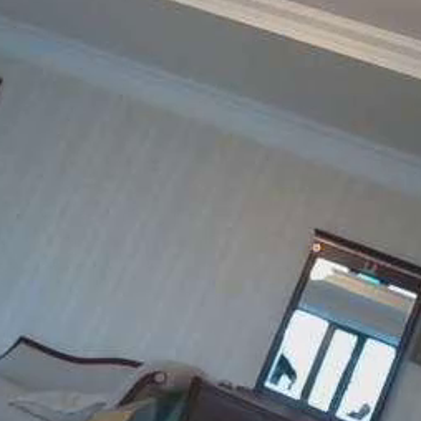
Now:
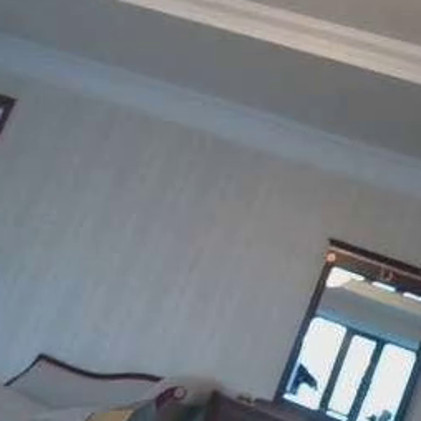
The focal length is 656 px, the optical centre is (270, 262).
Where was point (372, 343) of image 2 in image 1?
[353, 337]
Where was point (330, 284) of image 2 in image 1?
[314, 276]
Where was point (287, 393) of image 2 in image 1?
[268, 382]
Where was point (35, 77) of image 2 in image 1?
[23, 57]
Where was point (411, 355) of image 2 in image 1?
[392, 349]
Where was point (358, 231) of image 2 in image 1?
[344, 222]
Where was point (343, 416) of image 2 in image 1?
[324, 407]
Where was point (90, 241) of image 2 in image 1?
[74, 224]
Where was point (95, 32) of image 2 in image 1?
[85, 13]
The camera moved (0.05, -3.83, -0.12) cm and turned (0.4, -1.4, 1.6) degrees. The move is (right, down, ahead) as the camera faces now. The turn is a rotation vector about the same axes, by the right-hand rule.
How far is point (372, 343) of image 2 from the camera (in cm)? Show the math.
Same point in image 1: (353, 337)
Lens distortion: small
Without the rotation = (353, 337) rotated by (-0.4, 1.4, -1.6) degrees = (372, 339)
Shift in y = 339 − 343 = -4 px, too small to triangulate
Depth by eye ≈ 406.1 cm
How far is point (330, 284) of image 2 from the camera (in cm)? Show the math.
Same point in image 1: (314, 276)
Lens distortion: small
Without the rotation = (314, 276) rotated by (-0.4, 1.4, -1.6) degrees = (331, 279)
Shift in y = 279 − 284 = -5 px, too small to triangulate
Depth by eye ≈ 415.3 cm
